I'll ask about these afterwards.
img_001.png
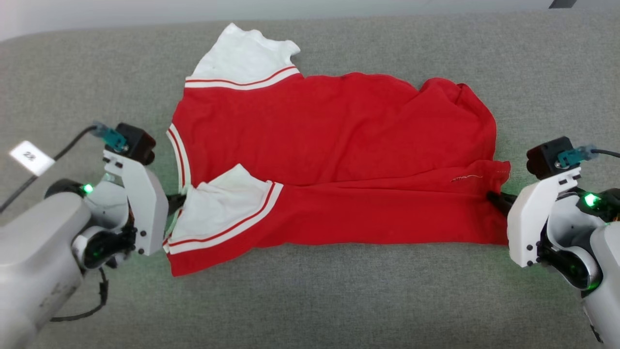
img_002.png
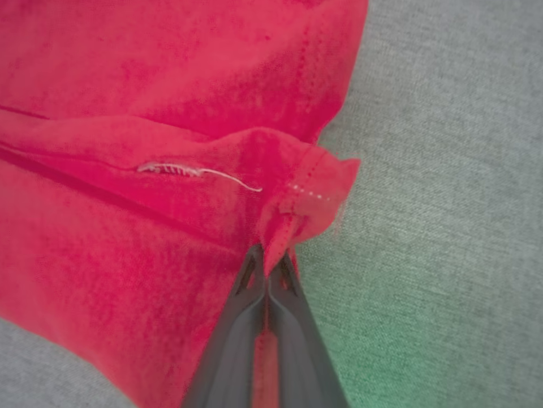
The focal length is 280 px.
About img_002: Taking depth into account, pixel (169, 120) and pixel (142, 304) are 7.3cm apart.
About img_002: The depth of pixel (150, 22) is 12.4cm.
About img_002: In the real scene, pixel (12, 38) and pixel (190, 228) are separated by 13.4cm, point to point.
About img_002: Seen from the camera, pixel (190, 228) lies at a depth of 10.6cm.
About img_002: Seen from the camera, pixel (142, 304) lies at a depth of 10.4cm.
